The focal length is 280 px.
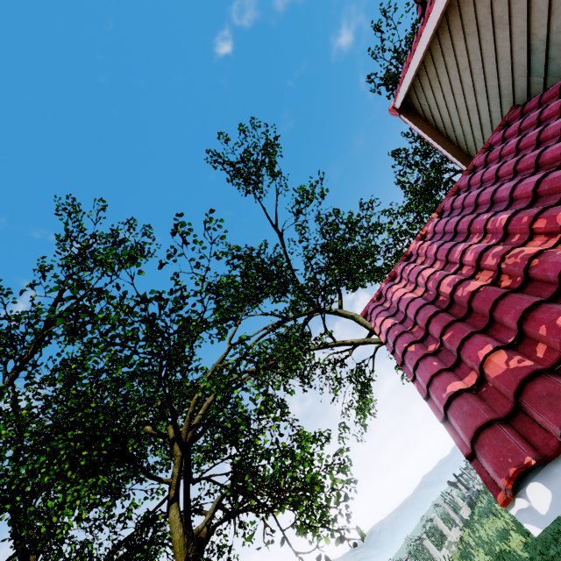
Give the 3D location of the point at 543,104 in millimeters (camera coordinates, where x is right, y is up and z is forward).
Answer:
(4519, 3025, 4828)

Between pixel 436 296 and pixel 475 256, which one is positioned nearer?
pixel 475 256

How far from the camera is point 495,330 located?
3.00 m

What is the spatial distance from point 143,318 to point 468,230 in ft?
21.1

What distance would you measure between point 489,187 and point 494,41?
8.11 feet

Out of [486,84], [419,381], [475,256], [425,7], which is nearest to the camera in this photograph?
[419,381]

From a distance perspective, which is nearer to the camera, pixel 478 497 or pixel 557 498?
pixel 557 498

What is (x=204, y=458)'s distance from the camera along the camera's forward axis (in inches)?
515

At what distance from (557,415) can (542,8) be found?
18.0 feet

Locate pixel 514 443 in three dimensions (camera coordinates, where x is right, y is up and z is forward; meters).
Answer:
(1.78, -1.24, 2.13)

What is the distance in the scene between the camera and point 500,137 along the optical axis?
5.45 metres

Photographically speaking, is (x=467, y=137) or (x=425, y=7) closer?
(x=425, y=7)

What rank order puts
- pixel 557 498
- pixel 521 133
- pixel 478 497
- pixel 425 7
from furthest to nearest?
pixel 478 497 > pixel 425 7 > pixel 521 133 > pixel 557 498

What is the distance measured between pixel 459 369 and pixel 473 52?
580 cm

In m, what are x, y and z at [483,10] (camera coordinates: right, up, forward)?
(3.21, 4.26, 4.44)

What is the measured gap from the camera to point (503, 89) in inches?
217

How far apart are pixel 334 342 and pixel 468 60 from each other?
20776 millimetres

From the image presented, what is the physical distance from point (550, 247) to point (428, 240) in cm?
294

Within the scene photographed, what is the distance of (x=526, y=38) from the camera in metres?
4.42

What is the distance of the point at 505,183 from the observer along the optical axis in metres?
4.35

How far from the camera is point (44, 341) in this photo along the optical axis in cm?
1078

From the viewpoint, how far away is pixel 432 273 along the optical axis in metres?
4.72

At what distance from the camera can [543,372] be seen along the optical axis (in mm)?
2268
